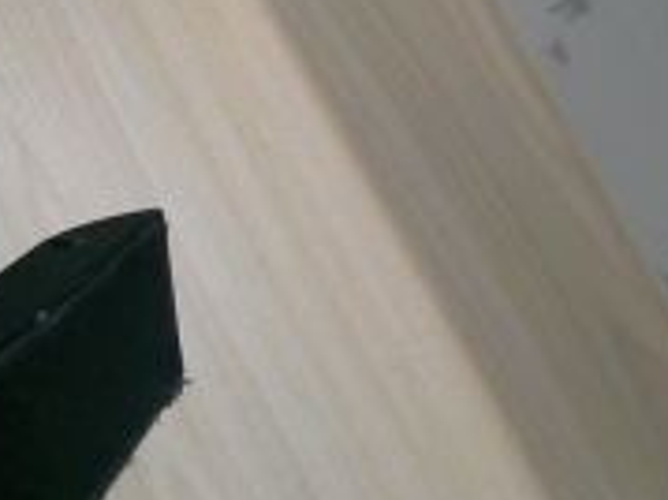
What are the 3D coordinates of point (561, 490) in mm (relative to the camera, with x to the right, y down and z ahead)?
(89, 94, 312)

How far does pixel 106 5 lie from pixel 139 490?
0.648 feet

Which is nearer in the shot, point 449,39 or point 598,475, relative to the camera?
point 598,475

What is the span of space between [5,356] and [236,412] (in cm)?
26.9

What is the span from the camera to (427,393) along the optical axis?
32.3 cm

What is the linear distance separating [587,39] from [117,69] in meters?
0.198

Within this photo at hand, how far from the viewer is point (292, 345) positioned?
0.332 m

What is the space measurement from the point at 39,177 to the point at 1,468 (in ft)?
0.993

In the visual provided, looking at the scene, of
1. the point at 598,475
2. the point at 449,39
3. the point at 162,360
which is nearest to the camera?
the point at 162,360

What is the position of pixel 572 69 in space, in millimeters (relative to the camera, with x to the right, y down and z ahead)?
(88, -67, 286)

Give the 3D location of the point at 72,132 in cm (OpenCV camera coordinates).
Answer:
(-10.4, -4.9, 35.5)

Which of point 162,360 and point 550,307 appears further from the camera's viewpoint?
point 550,307

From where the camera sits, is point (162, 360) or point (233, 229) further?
point (233, 229)

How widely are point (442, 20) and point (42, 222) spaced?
18.2 cm

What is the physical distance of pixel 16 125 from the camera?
1.174 feet

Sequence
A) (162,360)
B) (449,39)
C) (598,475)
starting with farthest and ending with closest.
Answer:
1. (449,39)
2. (598,475)
3. (162,360)

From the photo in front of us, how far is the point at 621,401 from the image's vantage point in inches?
12.33

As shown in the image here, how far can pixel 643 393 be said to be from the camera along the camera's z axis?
312 mm

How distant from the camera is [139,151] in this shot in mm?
350

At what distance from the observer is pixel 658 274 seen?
307mm

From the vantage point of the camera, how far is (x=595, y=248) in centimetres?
32.2

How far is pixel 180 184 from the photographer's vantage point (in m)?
0.346

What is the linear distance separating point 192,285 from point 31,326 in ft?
0.885
